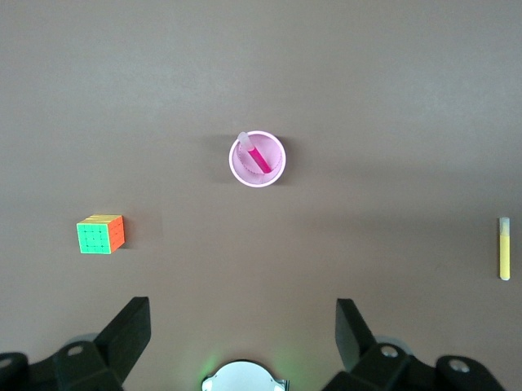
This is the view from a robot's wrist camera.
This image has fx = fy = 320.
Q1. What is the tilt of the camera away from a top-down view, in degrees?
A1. ~13 deg

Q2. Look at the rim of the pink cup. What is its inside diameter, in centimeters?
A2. ~8.2 cm

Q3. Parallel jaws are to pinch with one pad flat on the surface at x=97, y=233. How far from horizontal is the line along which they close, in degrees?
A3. ~89 deg

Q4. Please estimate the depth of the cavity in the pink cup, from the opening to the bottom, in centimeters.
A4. ~9.0 cm

